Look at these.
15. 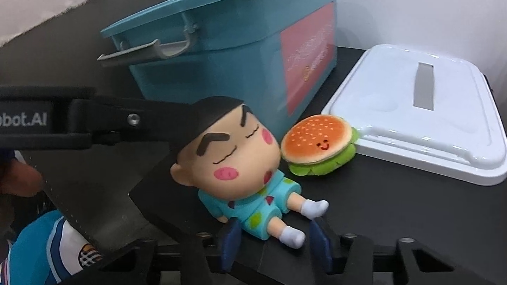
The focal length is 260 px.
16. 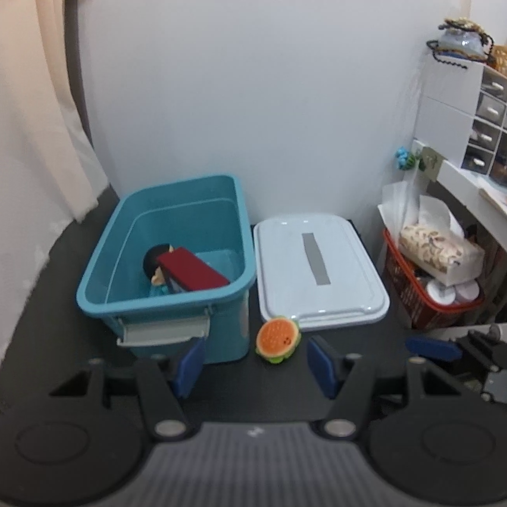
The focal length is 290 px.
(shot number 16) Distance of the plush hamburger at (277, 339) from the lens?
0.365 m
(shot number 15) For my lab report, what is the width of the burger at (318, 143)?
0.062 m
